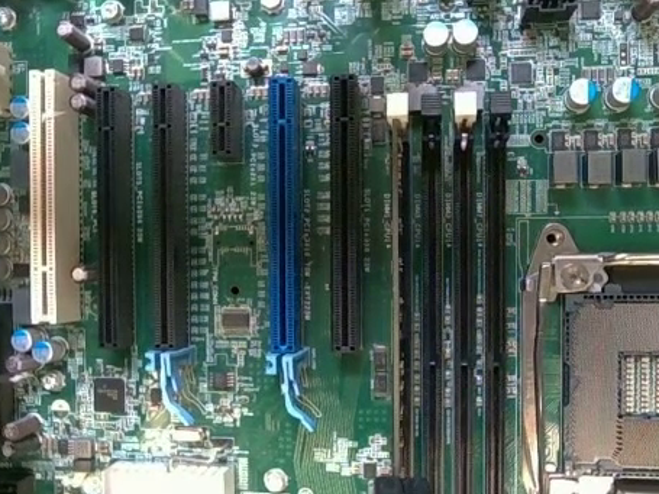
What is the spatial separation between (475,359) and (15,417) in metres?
0.169

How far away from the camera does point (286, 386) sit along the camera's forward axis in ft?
0.592

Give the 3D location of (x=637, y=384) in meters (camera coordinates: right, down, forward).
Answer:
(0.099, 0.044, 0.175)

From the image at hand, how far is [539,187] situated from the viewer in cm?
18.4

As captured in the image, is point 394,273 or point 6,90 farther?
point 6,90

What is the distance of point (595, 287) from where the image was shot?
17.8 cm

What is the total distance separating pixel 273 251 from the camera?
189 millimetres

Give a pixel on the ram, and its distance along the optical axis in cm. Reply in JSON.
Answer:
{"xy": [403, 287], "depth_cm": 18.8}

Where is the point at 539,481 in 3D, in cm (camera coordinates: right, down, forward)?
(6.8, 7.6, 17.7)

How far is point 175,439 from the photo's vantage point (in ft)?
0.658

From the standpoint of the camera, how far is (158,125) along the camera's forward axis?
196 millimetres

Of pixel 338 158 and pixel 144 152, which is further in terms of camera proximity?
pixel 144 152

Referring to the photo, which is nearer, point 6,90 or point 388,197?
point 388,197

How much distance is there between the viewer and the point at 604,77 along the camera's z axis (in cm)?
18.1

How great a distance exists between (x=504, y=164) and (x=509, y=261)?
3.1 centimetres

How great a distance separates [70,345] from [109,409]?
0.027m

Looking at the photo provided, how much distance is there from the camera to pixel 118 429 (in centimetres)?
20.5

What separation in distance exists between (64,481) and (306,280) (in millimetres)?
117
